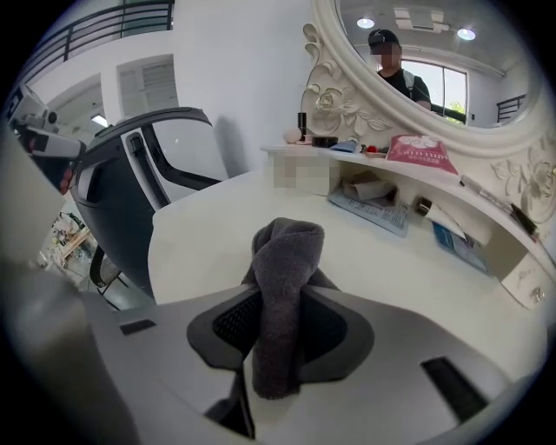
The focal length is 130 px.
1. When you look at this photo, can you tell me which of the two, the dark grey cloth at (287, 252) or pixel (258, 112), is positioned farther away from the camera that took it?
Pixel (258, 112).
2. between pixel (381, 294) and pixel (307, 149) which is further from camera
Pixel (307, 149).
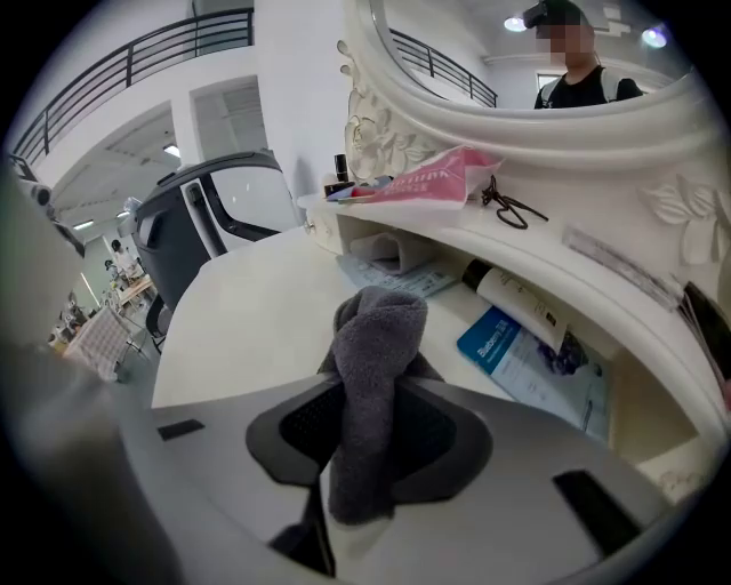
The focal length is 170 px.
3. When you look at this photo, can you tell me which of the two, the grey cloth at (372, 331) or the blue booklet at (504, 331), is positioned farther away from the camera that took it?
The blue booklet.
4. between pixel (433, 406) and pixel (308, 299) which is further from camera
Pixel (308, 299).
